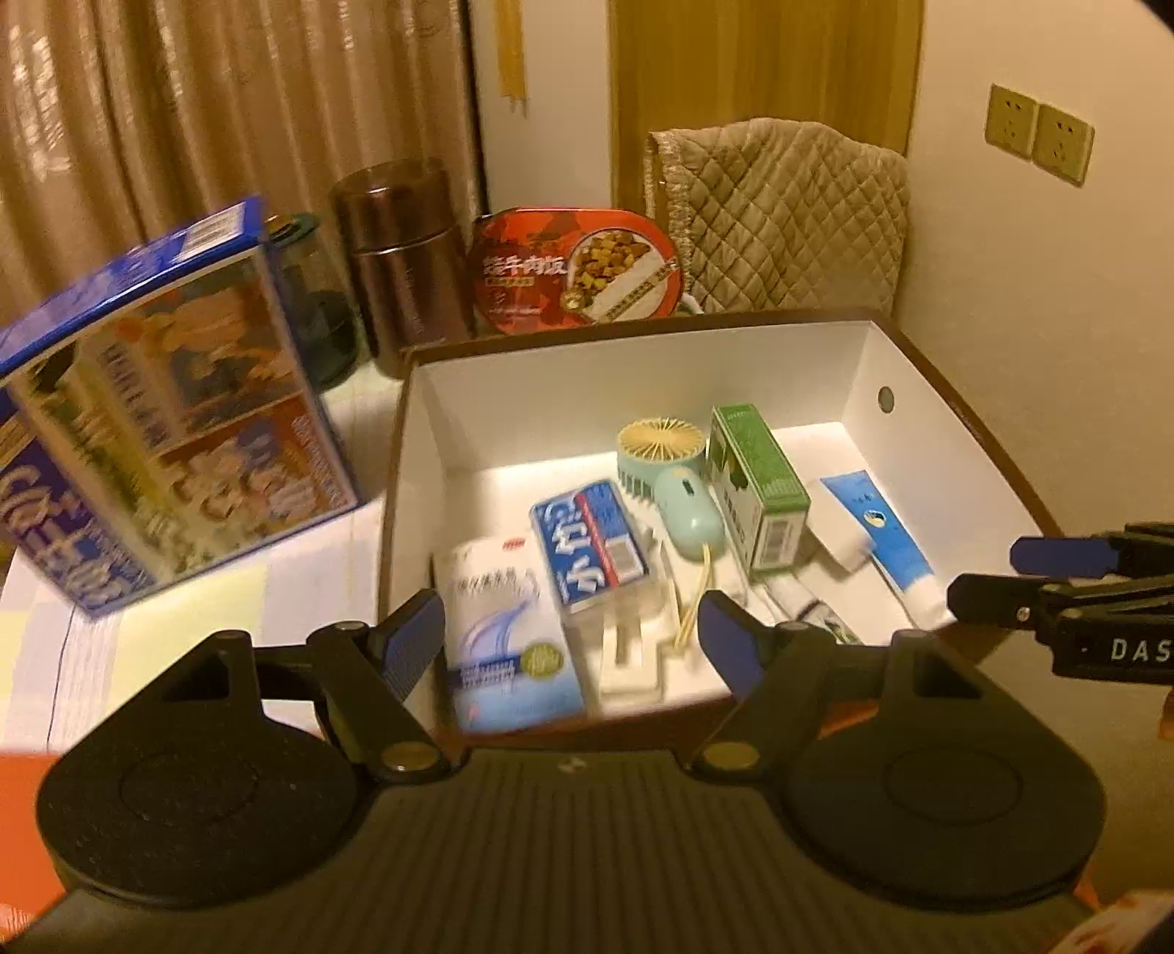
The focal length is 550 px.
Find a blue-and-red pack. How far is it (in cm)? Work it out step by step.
Pixel: (591, 543)
Endpoints: (547, 561), (632, 530)
Apparent span = √((632 − 547)² + (561 − 530)²) = 90 px
Actual span ≈ 4.9 cm
Depth = focal length × actual span / apparent span = 550 × 4.9 / 90 = 29.9 cm
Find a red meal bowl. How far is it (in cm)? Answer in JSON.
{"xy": [579, 265], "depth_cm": 49.6}
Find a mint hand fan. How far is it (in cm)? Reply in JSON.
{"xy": [672, 478], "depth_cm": 33.5}
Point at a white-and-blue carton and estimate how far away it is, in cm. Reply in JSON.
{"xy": [507, 630], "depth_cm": 27.7}
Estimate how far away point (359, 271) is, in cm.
43.2
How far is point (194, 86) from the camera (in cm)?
79.7
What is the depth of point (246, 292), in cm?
25.1
